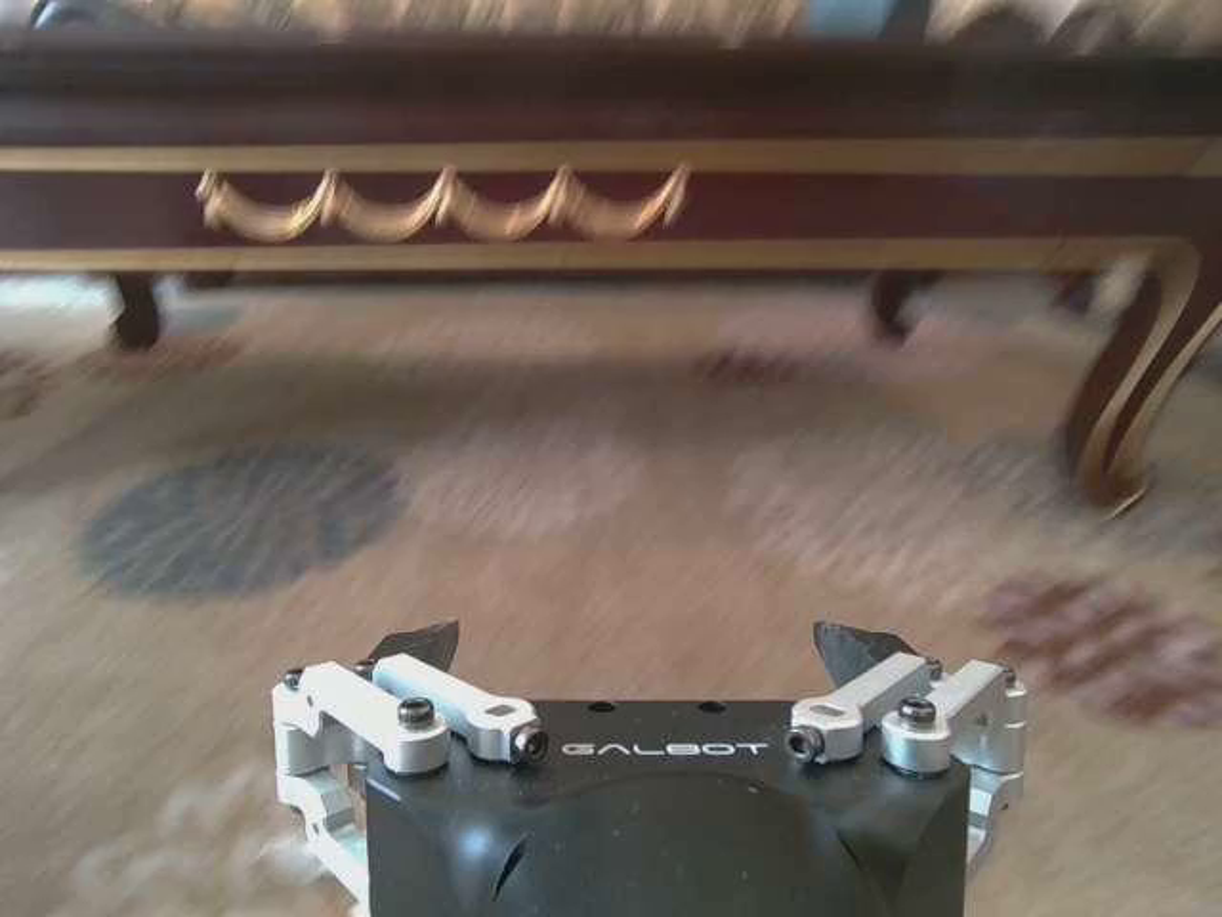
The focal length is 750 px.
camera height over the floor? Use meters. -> 0.459 m
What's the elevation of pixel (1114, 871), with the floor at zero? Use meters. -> 0.000 m
